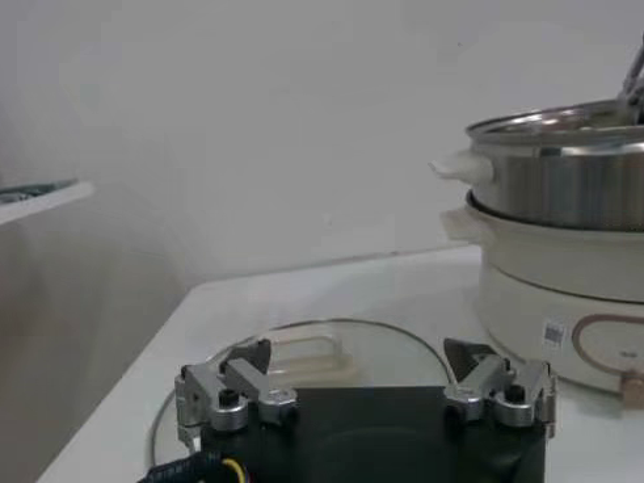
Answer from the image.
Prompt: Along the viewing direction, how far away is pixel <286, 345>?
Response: That's 39.6 centimetres.

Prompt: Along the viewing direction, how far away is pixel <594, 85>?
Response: That's 65.6 centimetres.

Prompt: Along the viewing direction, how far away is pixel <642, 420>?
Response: That's 31.8 centimetres.

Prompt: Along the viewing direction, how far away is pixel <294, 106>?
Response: That's 68.8 centimetres.

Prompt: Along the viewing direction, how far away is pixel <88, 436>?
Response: That's 41.5 centimetres.

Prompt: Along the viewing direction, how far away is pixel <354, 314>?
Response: That's 56.8 centimetres.

